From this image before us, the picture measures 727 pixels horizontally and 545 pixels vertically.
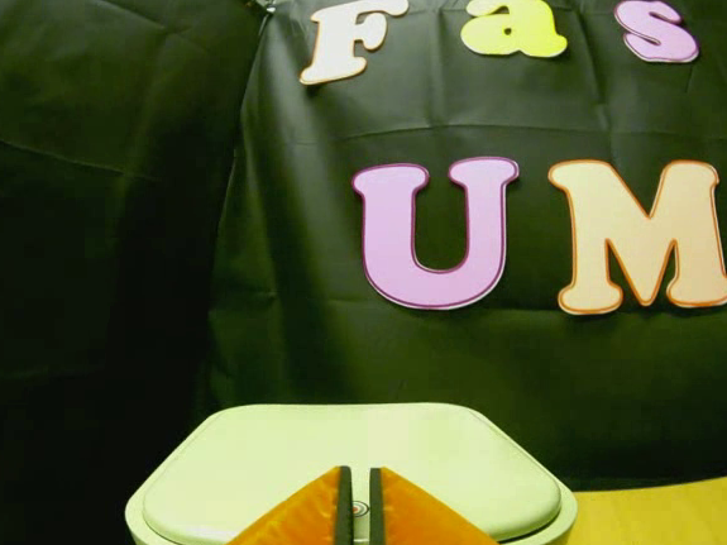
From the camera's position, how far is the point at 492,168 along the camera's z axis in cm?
65.3

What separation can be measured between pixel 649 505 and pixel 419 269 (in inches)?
22.88

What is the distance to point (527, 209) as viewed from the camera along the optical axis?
629 mm

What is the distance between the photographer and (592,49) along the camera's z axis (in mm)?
596

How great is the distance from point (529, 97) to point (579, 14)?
1.028 feet

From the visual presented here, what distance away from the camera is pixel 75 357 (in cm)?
54.2

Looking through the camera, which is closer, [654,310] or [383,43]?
[654,310]

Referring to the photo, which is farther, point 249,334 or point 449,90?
point 249,334

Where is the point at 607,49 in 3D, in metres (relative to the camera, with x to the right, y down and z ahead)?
(0.498, -0.518, 0.582)

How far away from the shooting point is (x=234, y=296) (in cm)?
87.6

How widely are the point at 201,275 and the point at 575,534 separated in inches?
34.50

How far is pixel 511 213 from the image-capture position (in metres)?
0.640

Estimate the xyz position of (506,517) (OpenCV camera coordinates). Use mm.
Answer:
(54, 106, 118)

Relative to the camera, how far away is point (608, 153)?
58.0 cm

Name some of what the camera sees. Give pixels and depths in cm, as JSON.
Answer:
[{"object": "pale green garbage bin", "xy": [153, 540], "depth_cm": 10.4}]

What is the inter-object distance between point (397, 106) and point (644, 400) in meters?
0.782

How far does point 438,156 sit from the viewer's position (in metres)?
0.700
